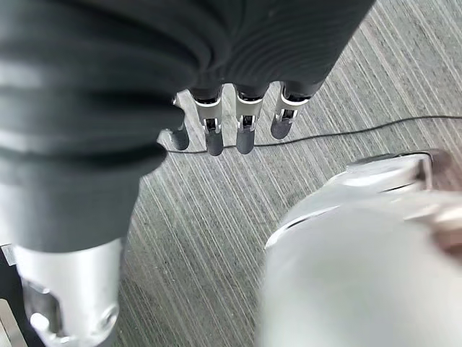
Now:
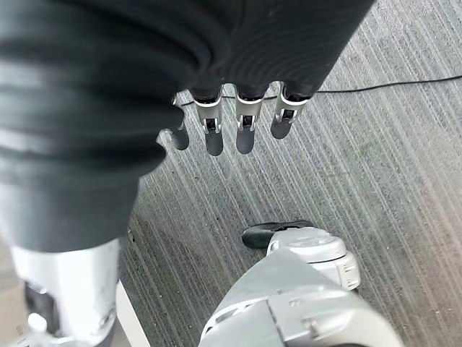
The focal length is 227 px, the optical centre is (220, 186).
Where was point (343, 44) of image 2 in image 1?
on the gripper
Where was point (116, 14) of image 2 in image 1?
on the gripper
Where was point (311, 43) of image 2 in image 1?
on the gripper
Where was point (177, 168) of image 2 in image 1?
hidden
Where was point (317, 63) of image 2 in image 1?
on the gripper
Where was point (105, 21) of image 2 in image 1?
on the gripper
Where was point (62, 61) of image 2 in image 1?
on the gripper
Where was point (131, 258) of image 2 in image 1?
hidden
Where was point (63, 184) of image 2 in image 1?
on the gripper
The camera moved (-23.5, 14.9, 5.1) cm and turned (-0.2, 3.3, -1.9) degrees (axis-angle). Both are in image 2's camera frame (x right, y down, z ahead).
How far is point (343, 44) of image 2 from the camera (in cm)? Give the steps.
In image 1: it moves with the camera, so can't triangulate
Depth ~ 7.3 cm
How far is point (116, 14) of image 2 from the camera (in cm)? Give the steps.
In image 1: it moves with the camera, so can't triangulate
Depth ~ 4.0 cm
